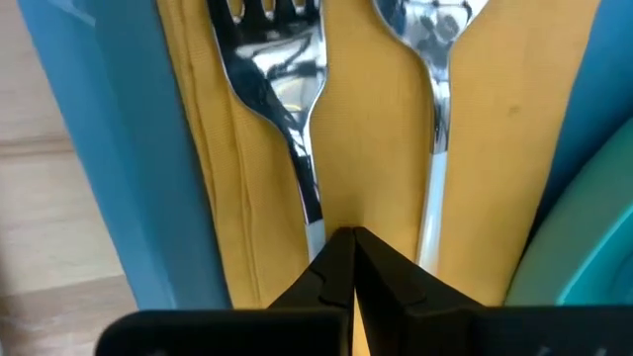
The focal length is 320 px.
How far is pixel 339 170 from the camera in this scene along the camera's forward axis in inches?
3.92

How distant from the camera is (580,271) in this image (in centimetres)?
10.8

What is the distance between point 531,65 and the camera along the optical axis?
100mm

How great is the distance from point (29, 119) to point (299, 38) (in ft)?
0.231

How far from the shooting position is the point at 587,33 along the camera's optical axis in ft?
0.331

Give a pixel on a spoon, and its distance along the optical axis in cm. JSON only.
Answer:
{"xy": [434, 59], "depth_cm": 9.0}

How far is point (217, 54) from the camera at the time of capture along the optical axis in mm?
78

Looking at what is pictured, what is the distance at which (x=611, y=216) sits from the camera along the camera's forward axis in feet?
0.339

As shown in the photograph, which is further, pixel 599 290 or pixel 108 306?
pixel 599 290

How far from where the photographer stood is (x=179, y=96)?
0.081m

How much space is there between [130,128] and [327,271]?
5.9 cm

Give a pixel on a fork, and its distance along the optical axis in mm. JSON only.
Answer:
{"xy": [272, 80], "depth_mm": 81}

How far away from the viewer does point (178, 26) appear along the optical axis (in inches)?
2.90

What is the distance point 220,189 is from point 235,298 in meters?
0.041

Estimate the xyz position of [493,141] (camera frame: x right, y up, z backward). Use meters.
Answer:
(0.059, 0.014, -0.109)

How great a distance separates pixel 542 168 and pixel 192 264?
129 mm

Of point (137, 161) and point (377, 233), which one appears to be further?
point (377, 233)

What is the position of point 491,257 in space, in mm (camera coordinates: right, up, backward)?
(71, -31, -132)

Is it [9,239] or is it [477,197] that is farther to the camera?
[477,197]
